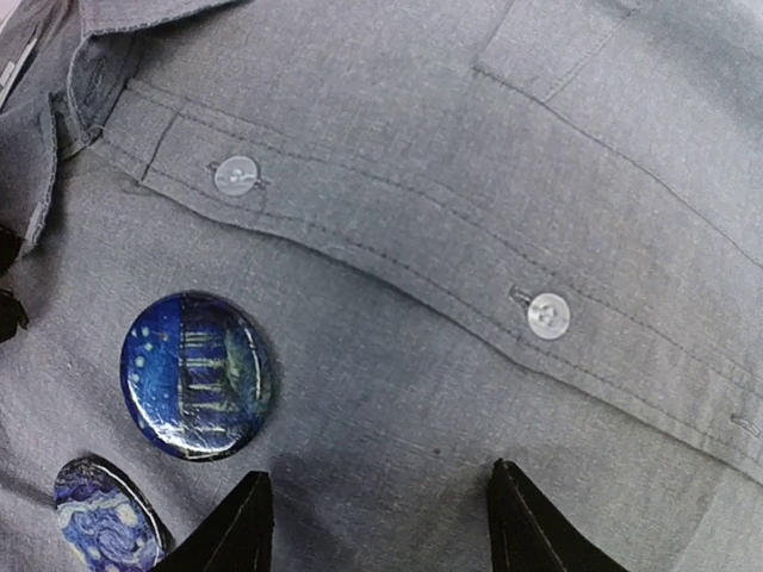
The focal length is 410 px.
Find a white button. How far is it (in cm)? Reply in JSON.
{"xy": [550, 310], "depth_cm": 9.7}
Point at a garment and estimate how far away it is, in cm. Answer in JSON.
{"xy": [465, 157], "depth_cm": 10.3}
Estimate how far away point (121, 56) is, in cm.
10.9
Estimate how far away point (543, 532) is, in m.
0.063
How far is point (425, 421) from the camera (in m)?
0.095
